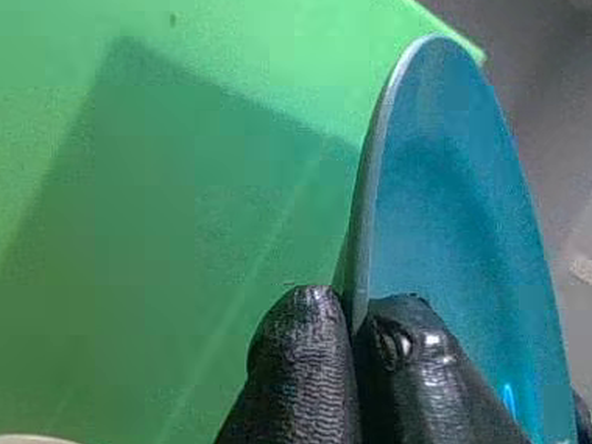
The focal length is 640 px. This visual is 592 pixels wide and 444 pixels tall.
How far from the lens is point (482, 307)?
0.777 ft

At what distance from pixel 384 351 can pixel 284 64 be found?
1.530ft

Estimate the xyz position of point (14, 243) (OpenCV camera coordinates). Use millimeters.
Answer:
(-209, 17, 470)

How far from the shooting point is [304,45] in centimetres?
52.2

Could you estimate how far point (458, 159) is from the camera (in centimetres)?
20.5

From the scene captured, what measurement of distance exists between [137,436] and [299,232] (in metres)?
0.216

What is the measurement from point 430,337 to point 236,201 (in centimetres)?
44.8

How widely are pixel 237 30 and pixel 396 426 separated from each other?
1.557 feet

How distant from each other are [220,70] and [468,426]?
46.8cm

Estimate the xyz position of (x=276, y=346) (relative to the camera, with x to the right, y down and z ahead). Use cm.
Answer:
(-0.2, 1.5, 7.3)

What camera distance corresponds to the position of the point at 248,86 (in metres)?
0.512

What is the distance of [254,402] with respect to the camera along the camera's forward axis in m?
0.066

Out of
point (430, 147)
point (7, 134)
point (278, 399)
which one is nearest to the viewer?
point (278, 399)

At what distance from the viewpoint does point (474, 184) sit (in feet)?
0.718

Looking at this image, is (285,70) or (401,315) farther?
(285,70)

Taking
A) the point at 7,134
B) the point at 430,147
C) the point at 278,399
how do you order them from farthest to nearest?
the point at 7,134, the point at 430,147, the point at 278,399

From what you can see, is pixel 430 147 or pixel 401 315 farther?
pixel 430 147

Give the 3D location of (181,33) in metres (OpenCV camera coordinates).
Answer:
(-0.087, -0.143, 0.493)

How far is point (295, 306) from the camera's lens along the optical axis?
0.265 feet

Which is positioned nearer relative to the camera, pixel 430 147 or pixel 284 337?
pixel 284 337

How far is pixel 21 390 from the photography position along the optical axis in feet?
1.582

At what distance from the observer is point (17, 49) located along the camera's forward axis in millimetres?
460

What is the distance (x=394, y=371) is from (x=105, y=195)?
44.5cm
